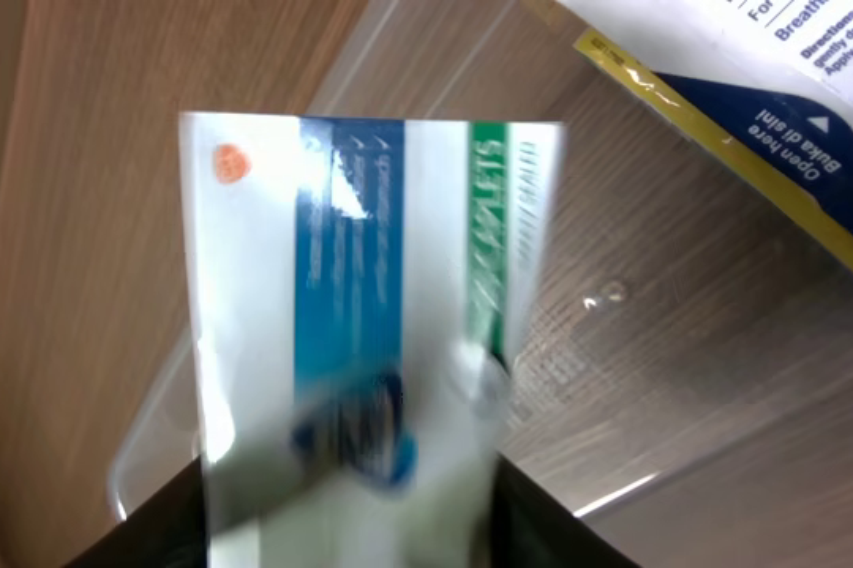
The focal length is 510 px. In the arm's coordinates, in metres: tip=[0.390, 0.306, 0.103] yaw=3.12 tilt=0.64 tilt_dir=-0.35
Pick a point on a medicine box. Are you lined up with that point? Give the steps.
Medicine box: pixel (335, 316)
Spot straight below the gripper: (362, 470)
Gap right in the picture: about 0.007 m, after correcting for the viewing angle (in raw pixels, the point is left of the landing spot)
Gap up in the picture: about 0.035 m
Picture right, in the arm's axes = (cos(yaw), sin(yaw)) = (cos(3.12), sin(3.12)) = (-1.000, 0.022)
Picture up, in the arm's axes = (-sin(yaw), cos(yaw)) = (-0.022, -1.000)
Move = gap right * picture right + gap up * picture up = 0.007 * (-1.000, 0.022) + 0.035 * (-0.022, -1.000) = (-0.008, -0.035) m
Goal = tip + move = (0.390, 0.306) + (-0.008, -0.035) = (0.382, 0.271) m
Distance to move = sqrt((-0.008)^2 + (-0.035)^2) = 0.036 m
Lined up (within 0.02 m)? 0.036 >= 0.02, so no
